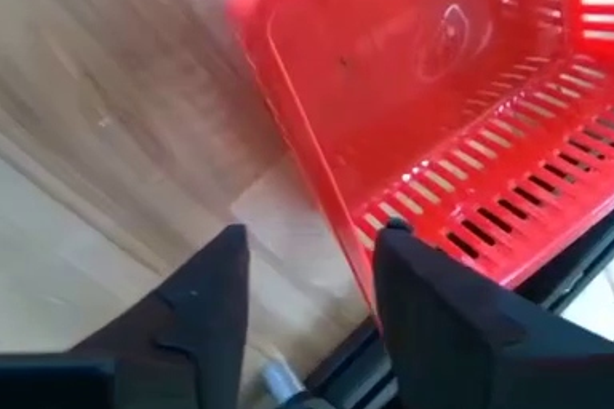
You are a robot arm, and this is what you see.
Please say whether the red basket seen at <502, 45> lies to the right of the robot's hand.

Yes.

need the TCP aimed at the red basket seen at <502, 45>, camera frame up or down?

Up.

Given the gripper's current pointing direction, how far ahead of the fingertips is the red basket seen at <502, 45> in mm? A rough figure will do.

98 mm.

